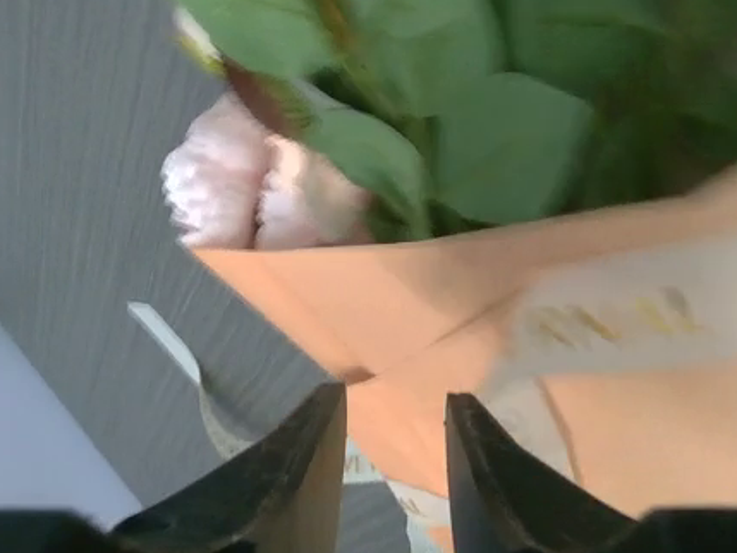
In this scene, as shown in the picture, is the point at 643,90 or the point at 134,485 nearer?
the point at 643,90

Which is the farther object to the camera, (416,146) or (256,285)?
(256,285)

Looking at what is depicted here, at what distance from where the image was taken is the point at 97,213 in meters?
0.447

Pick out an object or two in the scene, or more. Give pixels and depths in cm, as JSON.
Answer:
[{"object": "pale pink roses", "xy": [224, 188], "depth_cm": 24.3}]

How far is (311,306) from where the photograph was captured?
222mm

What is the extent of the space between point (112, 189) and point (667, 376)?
357 mm

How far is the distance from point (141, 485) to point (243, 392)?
1.021 feet

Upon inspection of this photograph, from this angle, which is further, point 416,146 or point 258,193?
point 258,193

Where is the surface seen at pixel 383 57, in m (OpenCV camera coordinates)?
(0.004, -0.047, 0.148)

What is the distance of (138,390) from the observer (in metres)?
0.547

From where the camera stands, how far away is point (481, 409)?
0.125 metres

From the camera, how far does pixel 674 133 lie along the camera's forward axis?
0.161 m

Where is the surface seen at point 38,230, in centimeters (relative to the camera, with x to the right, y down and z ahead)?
(-25.4, -3.4, 53.4)

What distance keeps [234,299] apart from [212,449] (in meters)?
0.172

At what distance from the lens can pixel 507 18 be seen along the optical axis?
136 mm

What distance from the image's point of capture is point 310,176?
0.603ft

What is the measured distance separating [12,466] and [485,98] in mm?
759

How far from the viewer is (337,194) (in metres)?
0.188
